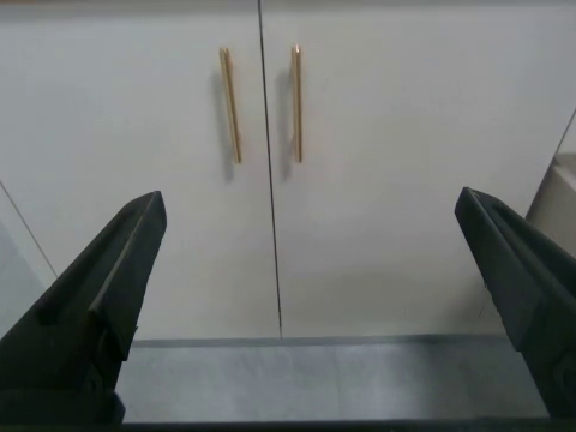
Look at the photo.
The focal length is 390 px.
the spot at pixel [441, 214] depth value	0.639m
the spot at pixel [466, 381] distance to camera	0.877m
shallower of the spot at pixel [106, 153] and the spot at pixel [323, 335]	the spot at pixel [106, 153]
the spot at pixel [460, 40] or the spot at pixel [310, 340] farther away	the spot at pixel [310, 340]
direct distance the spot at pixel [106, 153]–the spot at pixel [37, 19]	0.176m
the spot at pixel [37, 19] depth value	0.432m
